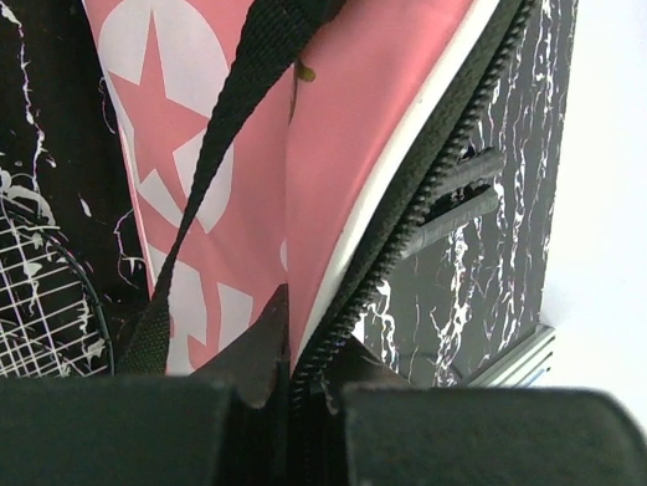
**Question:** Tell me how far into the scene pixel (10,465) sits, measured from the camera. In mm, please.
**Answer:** 30 millimetres

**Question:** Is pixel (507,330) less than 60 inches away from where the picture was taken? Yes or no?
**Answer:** yes

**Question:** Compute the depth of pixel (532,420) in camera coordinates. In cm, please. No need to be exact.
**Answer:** 3 centimetres

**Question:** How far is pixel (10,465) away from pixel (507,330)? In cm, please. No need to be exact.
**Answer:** 72 centimetres

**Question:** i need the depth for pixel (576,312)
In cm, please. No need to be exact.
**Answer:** 80 centimetres

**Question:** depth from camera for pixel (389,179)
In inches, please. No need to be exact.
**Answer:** 3 inches

